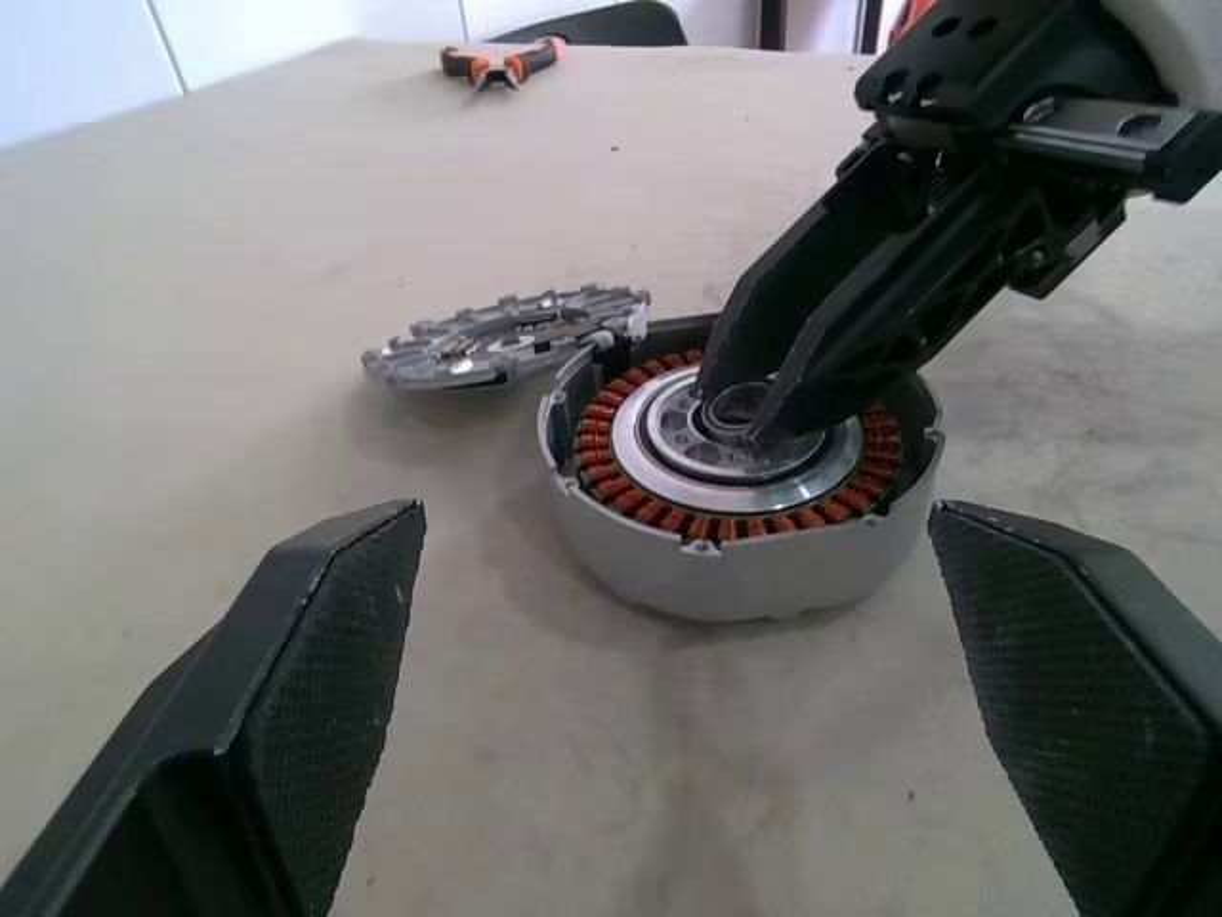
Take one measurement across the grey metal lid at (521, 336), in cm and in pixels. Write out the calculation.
Actual size ≈ 8.6 cm
Opposite edges: (379, 378), (650, 299)
Size in pixels = √((650 − 379)² + (378 − 299)²) = 282 px
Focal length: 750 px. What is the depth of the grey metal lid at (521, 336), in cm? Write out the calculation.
Distance from the camera = focal length × actual size / size in pixels = 750 × 8.6 / 282 = 22.9 cm
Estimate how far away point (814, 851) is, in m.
0.130
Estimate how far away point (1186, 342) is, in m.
0.247
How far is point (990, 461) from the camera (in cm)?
20.6
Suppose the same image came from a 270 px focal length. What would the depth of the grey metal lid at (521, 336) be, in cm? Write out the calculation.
Distance from the camera = focal length × actual size / size in pixels = 270 × 8.6 / 282 = 8.2 cm
